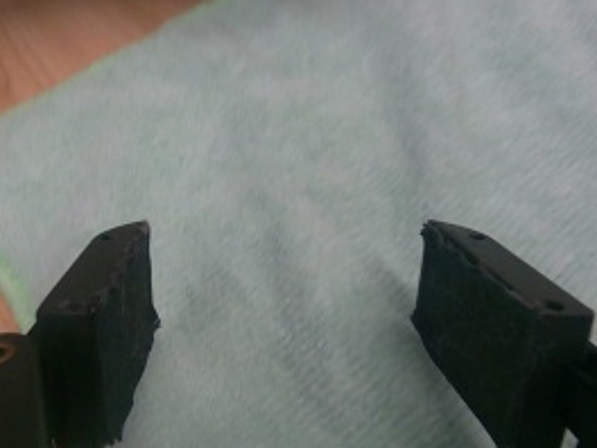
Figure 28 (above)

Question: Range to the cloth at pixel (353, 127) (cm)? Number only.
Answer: 14.9

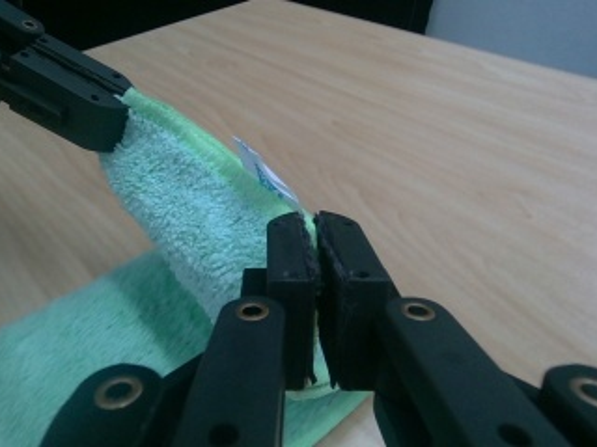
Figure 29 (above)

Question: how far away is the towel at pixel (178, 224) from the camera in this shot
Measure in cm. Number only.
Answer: 11.6

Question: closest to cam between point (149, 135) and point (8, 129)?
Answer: point (149, 135)

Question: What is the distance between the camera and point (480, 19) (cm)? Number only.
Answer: 163.5

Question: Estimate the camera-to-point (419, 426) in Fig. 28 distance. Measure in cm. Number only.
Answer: 10.3

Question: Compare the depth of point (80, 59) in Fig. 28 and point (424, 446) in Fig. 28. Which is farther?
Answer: point (80, 59) in Fig. 28

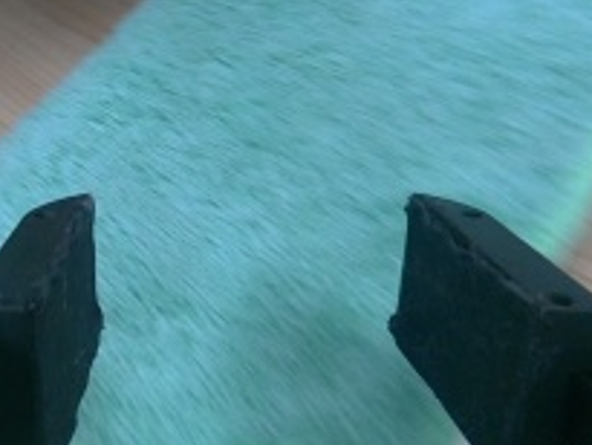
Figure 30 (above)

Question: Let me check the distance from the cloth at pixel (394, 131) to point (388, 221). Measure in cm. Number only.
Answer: 2.8

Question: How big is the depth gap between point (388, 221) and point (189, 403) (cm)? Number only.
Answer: 2.4

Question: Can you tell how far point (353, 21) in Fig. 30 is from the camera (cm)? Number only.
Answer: 19.6

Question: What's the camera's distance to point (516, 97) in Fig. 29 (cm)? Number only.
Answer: 35.0

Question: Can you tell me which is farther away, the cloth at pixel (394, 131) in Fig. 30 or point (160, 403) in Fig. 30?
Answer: cloth at pixel (394, 131) in Fig. 30

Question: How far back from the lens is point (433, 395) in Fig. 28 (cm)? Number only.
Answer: 10.6

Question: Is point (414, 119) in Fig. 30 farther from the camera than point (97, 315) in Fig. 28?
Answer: yes

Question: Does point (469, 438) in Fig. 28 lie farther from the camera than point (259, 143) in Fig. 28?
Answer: no

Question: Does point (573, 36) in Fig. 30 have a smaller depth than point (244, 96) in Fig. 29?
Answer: yes

